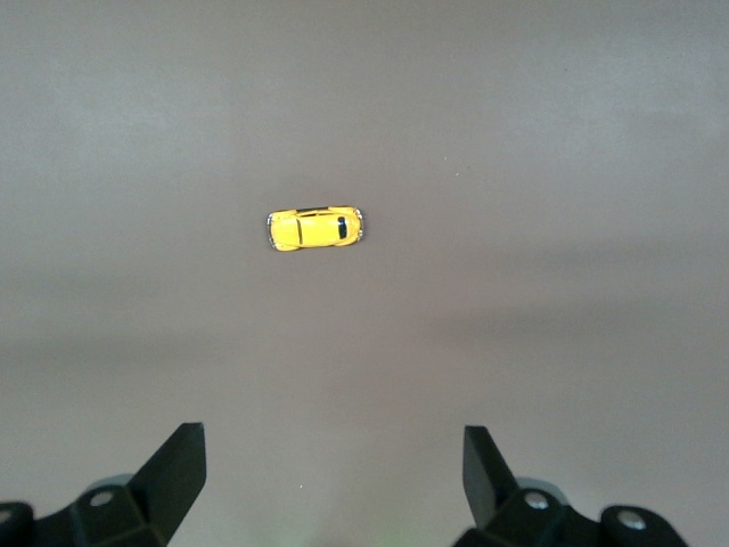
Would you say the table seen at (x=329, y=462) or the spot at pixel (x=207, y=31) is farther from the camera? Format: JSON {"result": "table seen at (x=329, y=462)"}
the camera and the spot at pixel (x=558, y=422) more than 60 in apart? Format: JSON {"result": false}
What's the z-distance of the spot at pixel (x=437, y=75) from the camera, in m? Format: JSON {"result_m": 0.498}
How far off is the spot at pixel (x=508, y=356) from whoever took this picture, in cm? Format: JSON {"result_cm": 58.1}
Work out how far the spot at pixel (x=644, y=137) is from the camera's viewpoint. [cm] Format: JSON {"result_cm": 51.6}
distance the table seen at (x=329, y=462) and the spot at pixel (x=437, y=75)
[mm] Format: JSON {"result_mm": 521}
